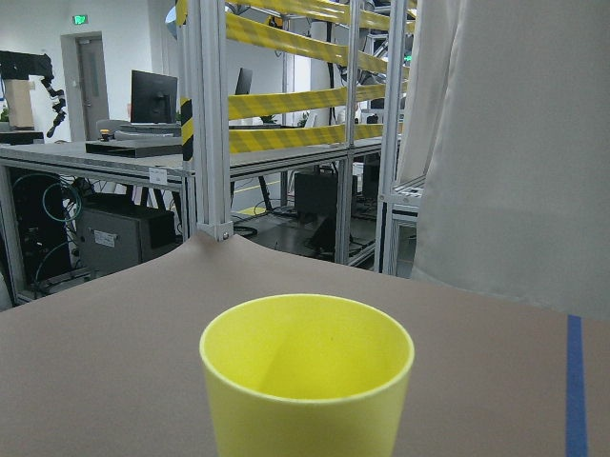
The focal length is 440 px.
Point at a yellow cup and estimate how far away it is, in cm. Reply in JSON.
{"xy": [306, 371], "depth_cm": 20.0}
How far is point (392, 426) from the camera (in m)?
0.147
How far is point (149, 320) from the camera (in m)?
0.377
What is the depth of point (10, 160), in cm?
194.6
